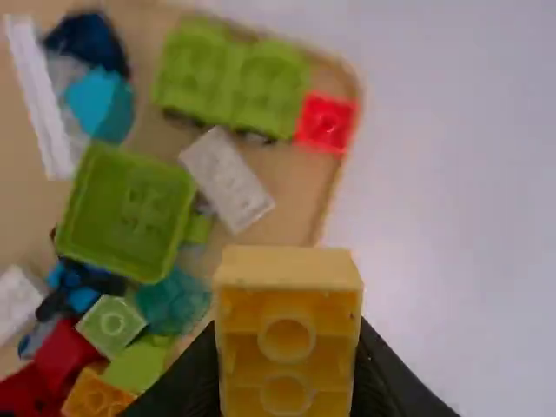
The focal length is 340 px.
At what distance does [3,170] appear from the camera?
0.769ft

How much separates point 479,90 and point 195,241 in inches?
8.55

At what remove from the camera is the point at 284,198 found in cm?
23.0

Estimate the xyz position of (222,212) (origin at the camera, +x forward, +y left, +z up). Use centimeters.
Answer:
(21.8, 4.0, 0.0)

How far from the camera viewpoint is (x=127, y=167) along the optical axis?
19.6 cm

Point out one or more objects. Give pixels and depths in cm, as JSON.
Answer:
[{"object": "yellow-orange plastic block", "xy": [287, 327], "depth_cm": 7.5}, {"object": "red square brick", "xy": [327, 123], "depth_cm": 21.0}]

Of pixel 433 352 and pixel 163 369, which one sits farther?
pixel 433 352

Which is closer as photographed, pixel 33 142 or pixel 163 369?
pixel 163 369

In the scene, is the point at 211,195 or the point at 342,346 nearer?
the point at 342,346

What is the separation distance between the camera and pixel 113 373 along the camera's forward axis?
201mm

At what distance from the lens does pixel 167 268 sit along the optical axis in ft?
0.607

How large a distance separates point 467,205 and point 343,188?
8.6 centimetres

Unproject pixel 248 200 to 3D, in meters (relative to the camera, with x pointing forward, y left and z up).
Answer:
(0.219, 0.024, 0.007)

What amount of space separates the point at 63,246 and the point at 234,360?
15.8cm

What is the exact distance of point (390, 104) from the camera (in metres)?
0.233

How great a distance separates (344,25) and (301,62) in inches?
2.25

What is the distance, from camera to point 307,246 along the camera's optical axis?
0.751ft

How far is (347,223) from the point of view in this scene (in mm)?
233
